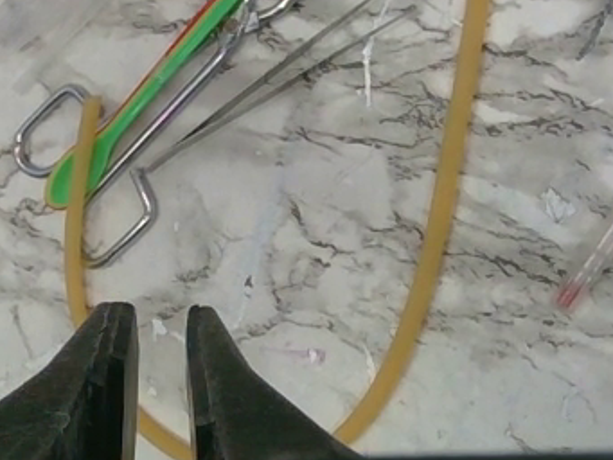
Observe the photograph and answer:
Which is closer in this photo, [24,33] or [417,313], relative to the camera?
[417,313]

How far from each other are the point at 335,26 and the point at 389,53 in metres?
0.023

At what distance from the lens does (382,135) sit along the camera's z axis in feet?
0.951

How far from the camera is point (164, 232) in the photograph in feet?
1.056

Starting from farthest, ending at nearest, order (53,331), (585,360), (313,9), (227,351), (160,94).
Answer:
(53,331) > (160,94) > (313,9) > (585,360) > (227,351)

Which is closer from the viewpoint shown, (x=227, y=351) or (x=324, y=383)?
(x=227, y=351)

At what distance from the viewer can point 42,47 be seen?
336 mm

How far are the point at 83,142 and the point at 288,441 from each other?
0.256m

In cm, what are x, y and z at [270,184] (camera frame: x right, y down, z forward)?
(-1.5, -1.8, 30.5)

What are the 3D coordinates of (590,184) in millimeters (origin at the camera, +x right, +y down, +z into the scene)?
(90, -15, 269)

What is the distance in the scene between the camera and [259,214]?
307 mm

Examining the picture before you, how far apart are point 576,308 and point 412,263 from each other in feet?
0.180

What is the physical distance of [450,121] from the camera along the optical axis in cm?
27.8

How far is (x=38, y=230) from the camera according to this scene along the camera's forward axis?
0.343m

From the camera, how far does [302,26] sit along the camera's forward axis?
0.976 feet

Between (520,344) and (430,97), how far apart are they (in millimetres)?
90

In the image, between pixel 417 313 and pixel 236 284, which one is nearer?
pixel 417 313

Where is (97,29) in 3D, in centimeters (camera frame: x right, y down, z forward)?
(-9.0, -8.7, 32.7)

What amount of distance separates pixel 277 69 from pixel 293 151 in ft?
0.106

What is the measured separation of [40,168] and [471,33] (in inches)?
7.46

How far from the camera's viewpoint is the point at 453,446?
28.7 centimetres

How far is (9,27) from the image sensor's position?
331 mm

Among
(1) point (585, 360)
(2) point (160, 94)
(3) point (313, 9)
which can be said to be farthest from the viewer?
(2) point (160, 94)
